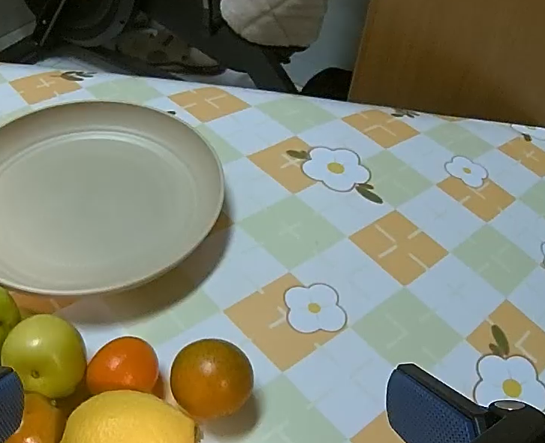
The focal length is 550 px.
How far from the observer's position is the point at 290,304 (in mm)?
353

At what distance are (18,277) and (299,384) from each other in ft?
0.609

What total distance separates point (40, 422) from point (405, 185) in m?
0.329

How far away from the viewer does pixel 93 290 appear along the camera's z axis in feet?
0.998

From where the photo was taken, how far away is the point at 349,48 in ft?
4.362

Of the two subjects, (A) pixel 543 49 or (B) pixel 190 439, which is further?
(A) pixel 543 49

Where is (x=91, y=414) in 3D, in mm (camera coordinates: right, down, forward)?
(-81, 88, 235)

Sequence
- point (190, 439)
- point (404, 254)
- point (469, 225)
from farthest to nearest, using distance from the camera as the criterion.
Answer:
1. point (469, 225)
2. point (404, 254)
3. point (190, 439)

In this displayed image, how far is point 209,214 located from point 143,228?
0.150 feet

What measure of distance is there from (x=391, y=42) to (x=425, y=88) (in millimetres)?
68

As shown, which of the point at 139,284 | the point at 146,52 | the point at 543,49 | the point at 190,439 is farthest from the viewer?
the point at 146,52

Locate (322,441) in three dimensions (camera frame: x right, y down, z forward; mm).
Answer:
(29, 119, 289)

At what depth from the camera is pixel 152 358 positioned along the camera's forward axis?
11.26 inches

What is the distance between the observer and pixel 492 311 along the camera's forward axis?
1.214 ft

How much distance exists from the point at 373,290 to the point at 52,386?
212 millimetres

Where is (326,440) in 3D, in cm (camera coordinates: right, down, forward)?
(3.1, 11.9, 29.0)

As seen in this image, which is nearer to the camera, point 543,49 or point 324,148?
point 324,148

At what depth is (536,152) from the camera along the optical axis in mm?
524

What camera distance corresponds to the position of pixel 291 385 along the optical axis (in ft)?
1.022

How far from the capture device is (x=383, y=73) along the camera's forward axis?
0.668 m

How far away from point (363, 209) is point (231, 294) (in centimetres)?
13.1

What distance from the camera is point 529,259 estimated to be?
41.2cm

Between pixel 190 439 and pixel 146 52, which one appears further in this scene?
pixel 146 52
